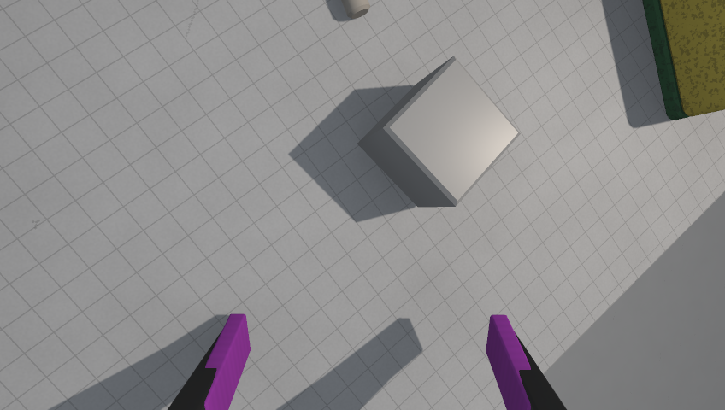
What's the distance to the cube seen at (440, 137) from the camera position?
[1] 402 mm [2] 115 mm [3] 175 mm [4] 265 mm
2
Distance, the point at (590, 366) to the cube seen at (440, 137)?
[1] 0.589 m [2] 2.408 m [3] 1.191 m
3
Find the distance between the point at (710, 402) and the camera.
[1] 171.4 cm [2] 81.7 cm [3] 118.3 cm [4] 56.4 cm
3
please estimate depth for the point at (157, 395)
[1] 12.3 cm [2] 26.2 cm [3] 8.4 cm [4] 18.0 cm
1
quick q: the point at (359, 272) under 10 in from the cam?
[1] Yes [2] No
1
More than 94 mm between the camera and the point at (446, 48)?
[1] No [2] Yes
2
